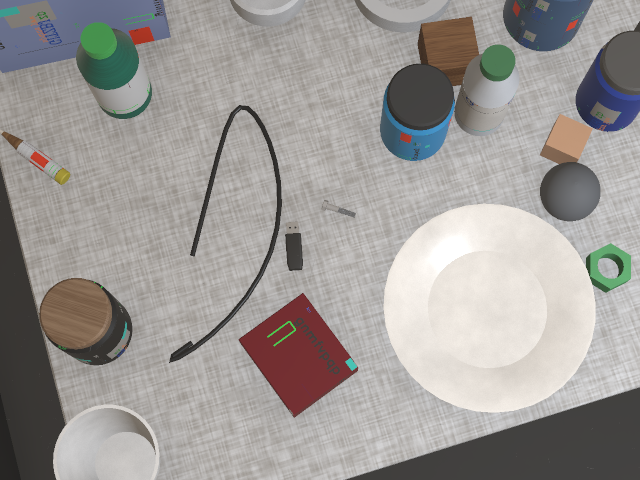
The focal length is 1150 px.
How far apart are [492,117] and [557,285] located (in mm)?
171

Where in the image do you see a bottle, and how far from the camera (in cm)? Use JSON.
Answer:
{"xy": [113, 71], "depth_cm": 104.5}

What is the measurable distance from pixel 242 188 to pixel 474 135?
0.23 m

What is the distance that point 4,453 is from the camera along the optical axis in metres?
1.68

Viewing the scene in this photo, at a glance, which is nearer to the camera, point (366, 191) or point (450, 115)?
point (450, 115)

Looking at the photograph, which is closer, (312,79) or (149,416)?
(149,416)

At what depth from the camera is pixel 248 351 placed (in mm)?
1060

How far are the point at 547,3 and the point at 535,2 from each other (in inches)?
0.55

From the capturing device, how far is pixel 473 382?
107.1cm

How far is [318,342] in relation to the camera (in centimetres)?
106.1

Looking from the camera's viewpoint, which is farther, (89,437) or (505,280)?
(505,280)

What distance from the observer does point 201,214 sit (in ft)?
3.67

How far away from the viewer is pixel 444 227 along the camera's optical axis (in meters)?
1.10

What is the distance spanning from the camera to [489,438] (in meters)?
1.74

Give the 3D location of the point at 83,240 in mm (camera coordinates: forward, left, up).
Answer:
(1117, 230, 0)

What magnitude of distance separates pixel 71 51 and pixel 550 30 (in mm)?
471

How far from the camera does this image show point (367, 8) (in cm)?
114.5

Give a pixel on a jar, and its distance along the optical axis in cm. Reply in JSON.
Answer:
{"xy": [85, 321], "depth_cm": 98.8}

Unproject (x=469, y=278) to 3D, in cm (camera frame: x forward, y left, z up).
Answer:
(110.1, -14.3, -3.7)
